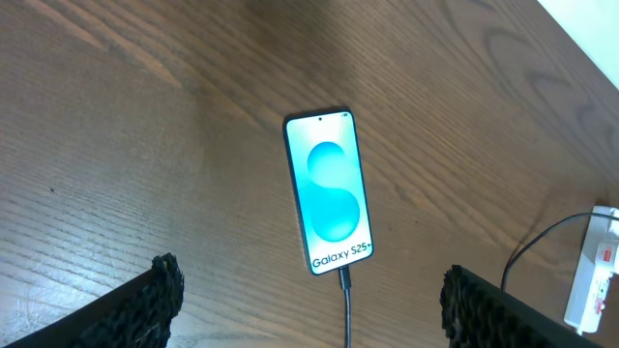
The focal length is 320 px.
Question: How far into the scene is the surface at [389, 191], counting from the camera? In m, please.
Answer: 0.353 m.

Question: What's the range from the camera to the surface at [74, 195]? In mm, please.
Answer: 234 mm.

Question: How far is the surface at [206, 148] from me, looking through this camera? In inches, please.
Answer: 10.7 in.

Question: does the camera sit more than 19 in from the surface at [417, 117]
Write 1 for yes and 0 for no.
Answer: 0

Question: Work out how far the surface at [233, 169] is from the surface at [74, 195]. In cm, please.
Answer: 12.0 cm.

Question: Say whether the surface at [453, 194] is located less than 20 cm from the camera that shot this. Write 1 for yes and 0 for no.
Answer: 0

